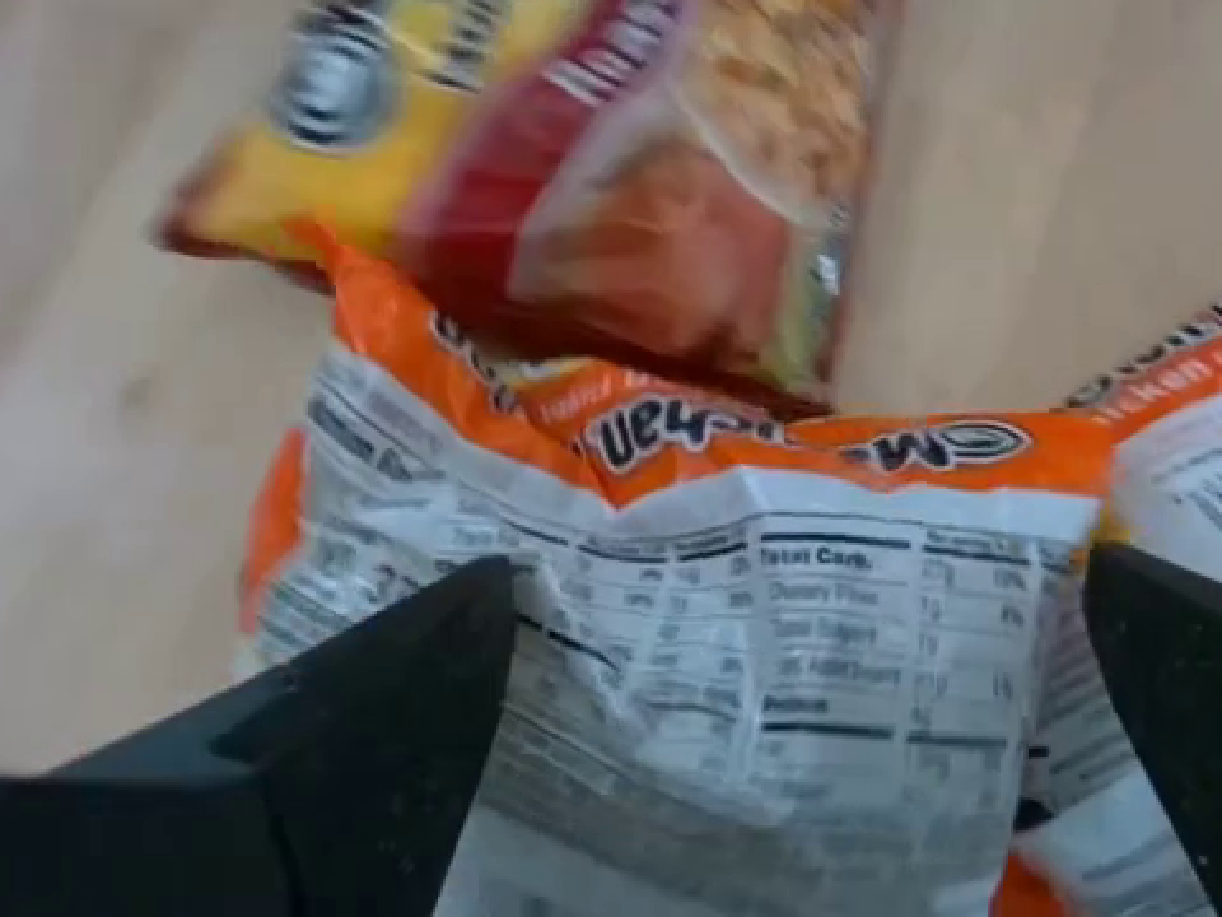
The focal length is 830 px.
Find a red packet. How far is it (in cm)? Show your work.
Pixel: (650, 179)
Endpoints: (265, 99), (859, 205)
Apparent span = sqrt((859 - 265)**2 + (205 - 99)**2) = 603 px
Actual span ~ 10.6 cm
Depth = focal length * actual span / apparent span = 830 * 10.6 / 603 = 14.6 cm
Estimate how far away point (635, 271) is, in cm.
14.0
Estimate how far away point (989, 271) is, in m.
0.166
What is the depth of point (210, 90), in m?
0.189
